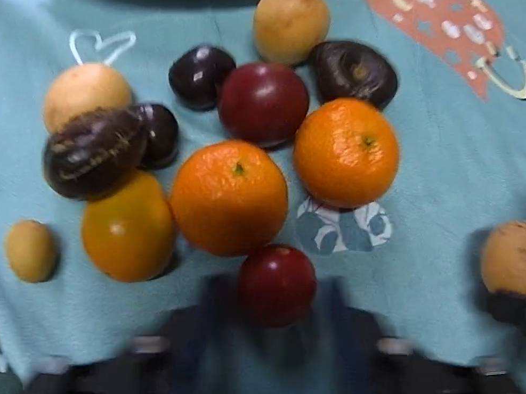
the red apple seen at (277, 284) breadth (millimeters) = 28
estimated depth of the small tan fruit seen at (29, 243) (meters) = 0.11
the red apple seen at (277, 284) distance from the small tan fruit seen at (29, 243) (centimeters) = 10
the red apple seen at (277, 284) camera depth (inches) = 4
